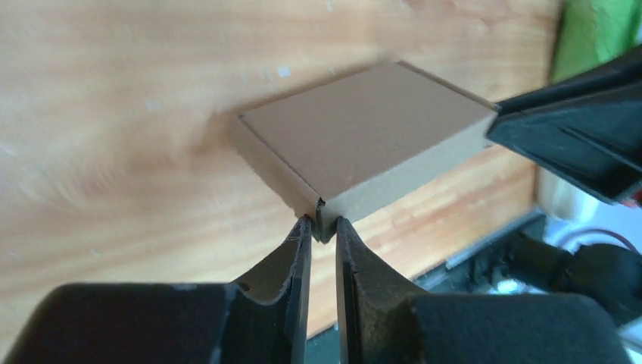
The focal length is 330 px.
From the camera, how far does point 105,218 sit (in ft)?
0.55

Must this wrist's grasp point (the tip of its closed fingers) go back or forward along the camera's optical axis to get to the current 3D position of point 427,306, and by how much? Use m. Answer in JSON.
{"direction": "back", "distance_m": 0.117}

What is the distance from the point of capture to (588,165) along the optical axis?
0.593 feet

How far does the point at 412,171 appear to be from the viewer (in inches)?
6.43

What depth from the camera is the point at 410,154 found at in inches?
6.32

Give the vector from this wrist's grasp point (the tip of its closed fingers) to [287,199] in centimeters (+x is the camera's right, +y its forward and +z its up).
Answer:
(-1.7, 0.6, 1.1)

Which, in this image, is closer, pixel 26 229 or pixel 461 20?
pixel 26 229

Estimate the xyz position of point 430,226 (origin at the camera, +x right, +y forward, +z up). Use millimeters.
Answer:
(107, 340, -43)

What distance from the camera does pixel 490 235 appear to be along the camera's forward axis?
42.6 cm

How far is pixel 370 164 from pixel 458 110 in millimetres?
74

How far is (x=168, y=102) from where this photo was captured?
171mm

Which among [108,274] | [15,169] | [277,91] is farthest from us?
[277,91]

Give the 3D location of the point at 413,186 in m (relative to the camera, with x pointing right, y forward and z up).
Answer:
(0.045, 0.171, -0.001)

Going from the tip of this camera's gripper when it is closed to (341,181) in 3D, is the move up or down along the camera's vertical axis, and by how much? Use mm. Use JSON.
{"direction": "up", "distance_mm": 19}

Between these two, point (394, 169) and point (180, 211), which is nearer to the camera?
point (394, 169)

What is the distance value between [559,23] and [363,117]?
378 millimetres

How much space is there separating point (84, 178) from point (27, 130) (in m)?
0.03

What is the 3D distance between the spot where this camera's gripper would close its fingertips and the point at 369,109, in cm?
7.9

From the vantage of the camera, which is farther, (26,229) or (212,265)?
(212,265)

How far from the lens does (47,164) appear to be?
0.487 ft

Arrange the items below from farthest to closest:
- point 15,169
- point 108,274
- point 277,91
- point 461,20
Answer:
point 461,20 → point 277,91 → point 108,274 → point 15,169

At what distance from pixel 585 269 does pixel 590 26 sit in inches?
10.71

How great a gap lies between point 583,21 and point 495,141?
11.72 inches

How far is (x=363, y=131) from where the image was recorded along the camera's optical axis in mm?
175

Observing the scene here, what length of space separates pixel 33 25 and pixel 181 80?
2.34 inches

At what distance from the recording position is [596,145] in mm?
169

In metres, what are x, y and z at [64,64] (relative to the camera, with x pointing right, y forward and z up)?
(-0.117, 0.144, 0.053)
